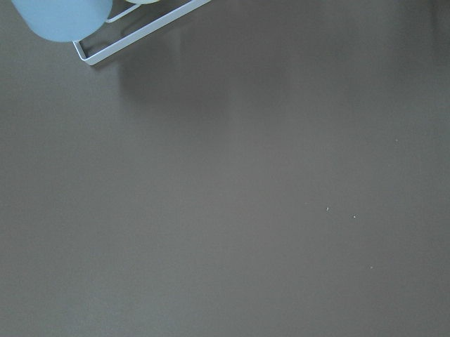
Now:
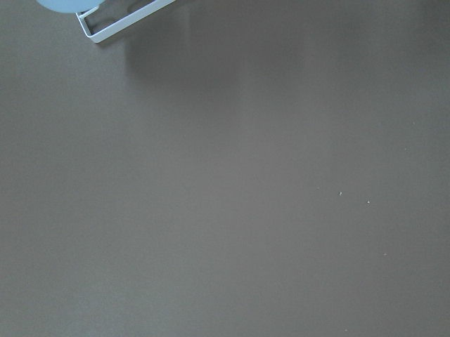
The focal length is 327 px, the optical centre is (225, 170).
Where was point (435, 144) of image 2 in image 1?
[418, 159]
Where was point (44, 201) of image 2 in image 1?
[42, 219]
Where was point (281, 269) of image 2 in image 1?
[273, 282]
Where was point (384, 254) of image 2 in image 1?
[372, 266]
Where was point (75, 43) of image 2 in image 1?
[71, 65]
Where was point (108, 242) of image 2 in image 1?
[105, 258]
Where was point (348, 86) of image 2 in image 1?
[334, 104]
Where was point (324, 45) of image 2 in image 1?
[310, 65]
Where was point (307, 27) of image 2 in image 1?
[293, 47]
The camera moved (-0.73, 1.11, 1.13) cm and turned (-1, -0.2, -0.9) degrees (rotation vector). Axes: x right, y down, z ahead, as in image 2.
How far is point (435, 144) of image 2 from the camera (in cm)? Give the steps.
In image 1: (418, 159)
Lens distortion: small
Corrected for the turn = (418, 159) rotated by (1, 0.2, 0.9) degrees = (420, 156)
Disparity in x = 420 − 435 = -15 px
Pixels from centre = 420 − 225 = 195 px
Depth = (focal length × move right − pixels from centre × move ahead) / disparity = (327 × (-0.73) − 195 × 1.13) / (-15) = (-238.71 − 220.35) / (-15) = -459.06 / (-15) = 30.6 cm
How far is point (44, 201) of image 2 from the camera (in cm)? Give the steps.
In image 1: (42, 219)
Lens distortion: small
Corrected for the turn = (42, 219) rotated by (1, 0.2, 0.9) degrees = (43, 210)
Disparity in y = 210 − 201 = 9 px, too small to triangulate
Estimated depth ≈ 34.6 cm
